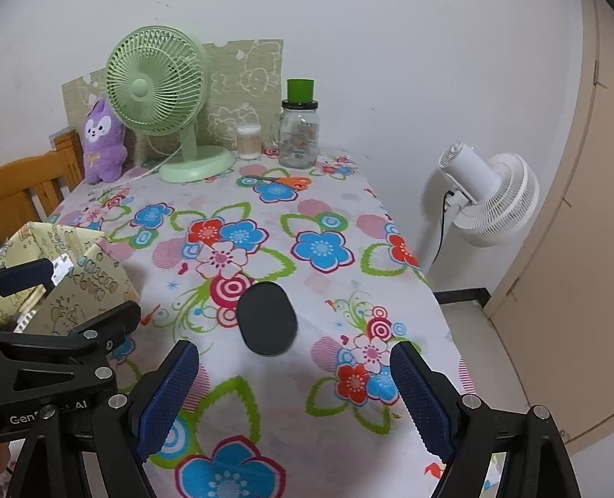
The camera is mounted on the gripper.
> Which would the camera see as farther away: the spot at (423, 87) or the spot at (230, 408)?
spot at (423, 87)
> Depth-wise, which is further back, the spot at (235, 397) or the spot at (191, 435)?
spot at (235, 397)
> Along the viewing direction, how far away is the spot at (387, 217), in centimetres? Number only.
43.6
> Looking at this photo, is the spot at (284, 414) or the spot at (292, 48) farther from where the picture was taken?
spot at (292, 48)
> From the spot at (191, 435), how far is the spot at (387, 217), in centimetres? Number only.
40.3
